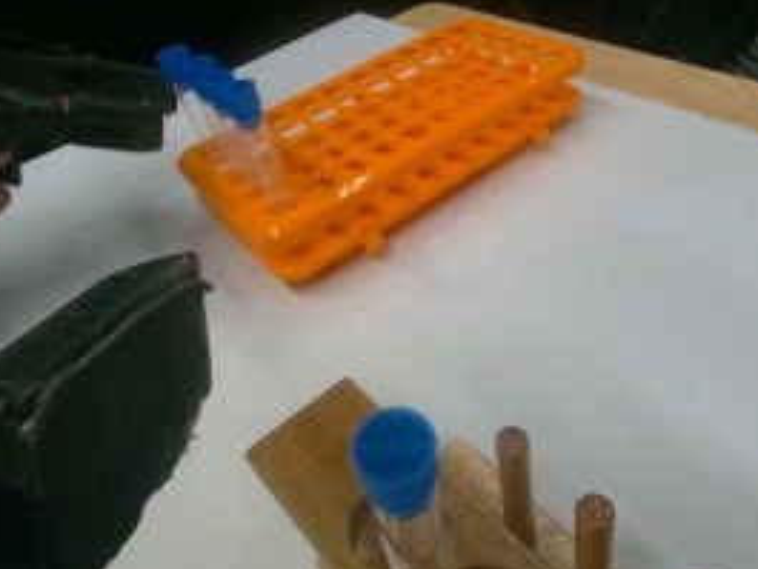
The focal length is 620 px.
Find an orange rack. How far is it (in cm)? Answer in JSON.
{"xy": [399, 130], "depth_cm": 36.1}
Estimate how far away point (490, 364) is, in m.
0.283
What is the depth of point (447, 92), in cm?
39.5
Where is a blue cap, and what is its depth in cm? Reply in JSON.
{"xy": [393, 447], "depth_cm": 11.7}
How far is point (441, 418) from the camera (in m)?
0.265
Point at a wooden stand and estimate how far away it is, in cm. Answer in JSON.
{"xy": [301, 453], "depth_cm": 16.3}
